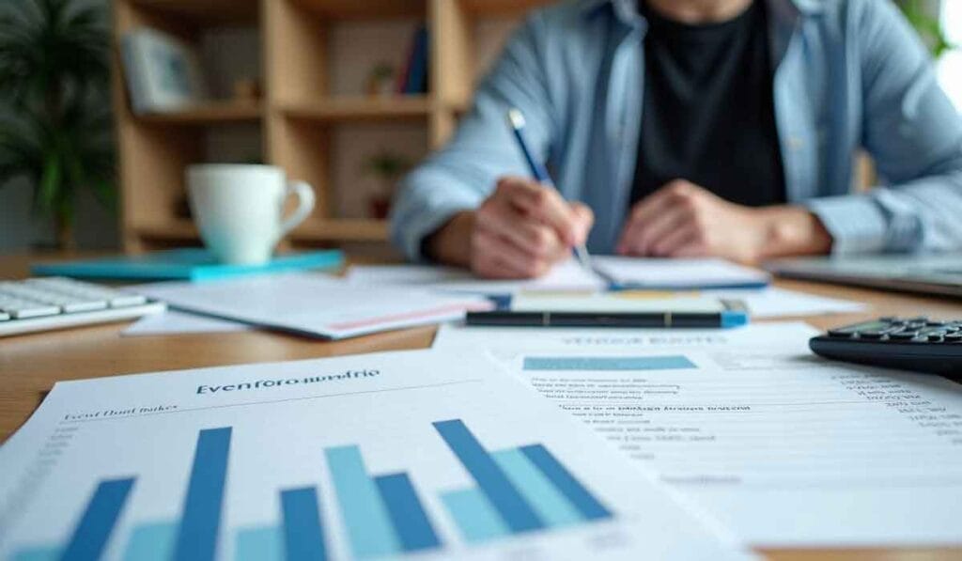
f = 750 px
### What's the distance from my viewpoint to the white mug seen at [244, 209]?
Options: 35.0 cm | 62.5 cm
62.5 cm

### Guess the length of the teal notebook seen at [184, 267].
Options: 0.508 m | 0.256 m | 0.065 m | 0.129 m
0.256 m

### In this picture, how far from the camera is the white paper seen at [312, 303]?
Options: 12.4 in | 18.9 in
18.9 in

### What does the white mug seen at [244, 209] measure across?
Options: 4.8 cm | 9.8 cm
9.8 cm

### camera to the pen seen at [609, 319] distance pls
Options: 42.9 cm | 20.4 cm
42.9 cm

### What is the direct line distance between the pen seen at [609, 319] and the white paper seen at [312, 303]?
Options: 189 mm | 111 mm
189 mm

